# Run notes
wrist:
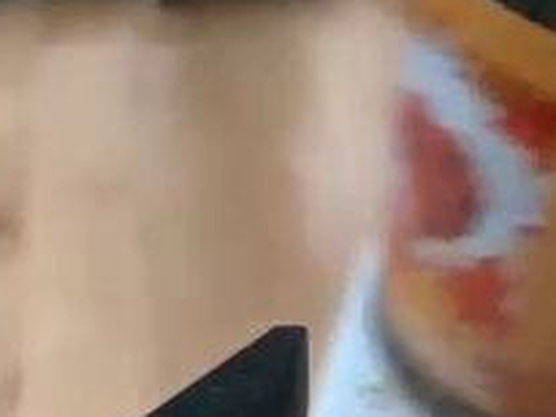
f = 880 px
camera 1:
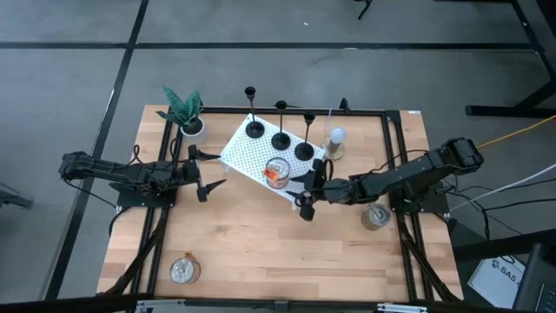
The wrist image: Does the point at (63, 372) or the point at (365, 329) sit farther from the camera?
The point at (63, 372)
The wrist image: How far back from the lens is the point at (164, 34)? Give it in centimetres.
49.8 cm
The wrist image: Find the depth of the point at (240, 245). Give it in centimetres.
37.1 cm
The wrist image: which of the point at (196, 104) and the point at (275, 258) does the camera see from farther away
The point at (196, 104)
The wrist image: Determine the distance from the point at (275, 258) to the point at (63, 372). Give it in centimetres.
9.3 cm
